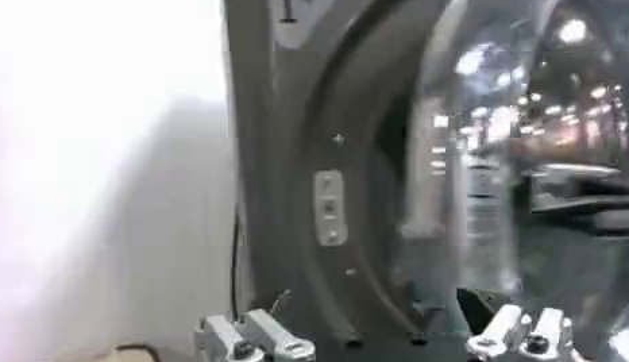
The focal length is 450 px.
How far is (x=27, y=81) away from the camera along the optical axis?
45.29 inches

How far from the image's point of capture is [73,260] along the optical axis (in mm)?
1180

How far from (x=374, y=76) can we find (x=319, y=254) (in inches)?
7.93

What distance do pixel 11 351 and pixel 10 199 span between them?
1.233 ft

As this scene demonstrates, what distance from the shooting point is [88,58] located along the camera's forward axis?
117.7 cm

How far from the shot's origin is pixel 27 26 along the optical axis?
1.146m

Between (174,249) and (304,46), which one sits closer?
(304,46)

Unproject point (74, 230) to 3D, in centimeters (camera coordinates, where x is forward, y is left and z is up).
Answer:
(118.0, 60.2, -12.6)

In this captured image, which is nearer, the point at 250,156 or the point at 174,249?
the point at 250,156

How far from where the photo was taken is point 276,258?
1.634 ft

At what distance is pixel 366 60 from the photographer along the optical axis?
473 millimetres

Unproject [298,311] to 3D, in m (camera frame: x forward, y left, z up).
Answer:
(0.499, 0.016, -0.146)

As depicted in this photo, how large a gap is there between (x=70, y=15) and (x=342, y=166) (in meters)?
1.010

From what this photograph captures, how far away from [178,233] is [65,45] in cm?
54.2

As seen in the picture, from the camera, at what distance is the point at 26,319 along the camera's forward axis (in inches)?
45.64

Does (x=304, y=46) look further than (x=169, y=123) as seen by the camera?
No

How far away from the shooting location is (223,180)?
128.0 cm

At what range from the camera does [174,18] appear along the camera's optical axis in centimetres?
122.8

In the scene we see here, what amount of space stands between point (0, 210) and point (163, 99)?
46.7 centimetres

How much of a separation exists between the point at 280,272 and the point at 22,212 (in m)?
0.941

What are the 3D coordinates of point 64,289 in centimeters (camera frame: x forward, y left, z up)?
(117.7, 62.9, -27.6)
